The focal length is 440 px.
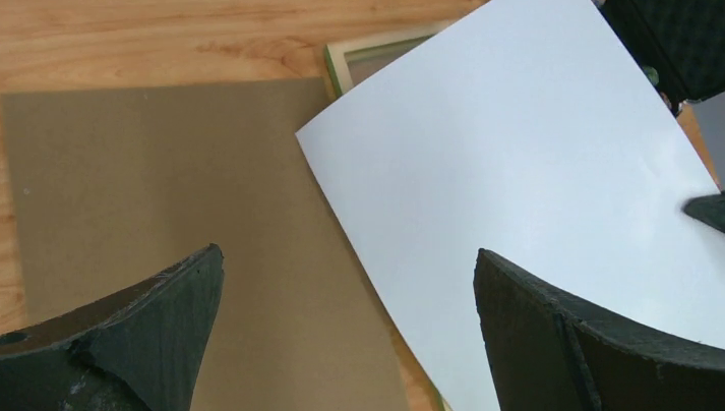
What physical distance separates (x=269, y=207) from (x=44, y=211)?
19.3cm

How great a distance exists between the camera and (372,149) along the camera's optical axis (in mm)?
429

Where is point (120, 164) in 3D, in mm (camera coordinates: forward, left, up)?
(394, 221, 38)

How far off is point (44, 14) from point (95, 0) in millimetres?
47

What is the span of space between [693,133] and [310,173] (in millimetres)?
673

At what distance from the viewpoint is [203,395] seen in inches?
14.71

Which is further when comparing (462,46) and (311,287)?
(311,287)

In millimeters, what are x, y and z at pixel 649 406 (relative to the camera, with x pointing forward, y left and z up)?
(64, -41, -29)

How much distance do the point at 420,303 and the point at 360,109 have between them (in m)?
0.20

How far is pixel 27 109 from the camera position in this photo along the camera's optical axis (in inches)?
14.78

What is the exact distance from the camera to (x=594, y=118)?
375 millimetres

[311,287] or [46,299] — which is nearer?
[46,299]

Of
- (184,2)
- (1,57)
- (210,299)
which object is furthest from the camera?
(184,2)

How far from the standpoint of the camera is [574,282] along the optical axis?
1.273 feet

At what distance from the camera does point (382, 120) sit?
1.382 ft

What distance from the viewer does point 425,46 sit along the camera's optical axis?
0.41m

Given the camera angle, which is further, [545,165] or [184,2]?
[184,2]

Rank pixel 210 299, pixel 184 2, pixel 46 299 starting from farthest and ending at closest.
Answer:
1. pixel 184 2
2. pixel 46 299
3. pixel 210 299

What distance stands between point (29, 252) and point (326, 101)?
31.4cm

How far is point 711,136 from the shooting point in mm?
745

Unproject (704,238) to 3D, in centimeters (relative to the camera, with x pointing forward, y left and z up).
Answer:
(36.5, -28.1, -2.7)

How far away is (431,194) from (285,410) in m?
0.24

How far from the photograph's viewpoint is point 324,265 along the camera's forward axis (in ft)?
1.46
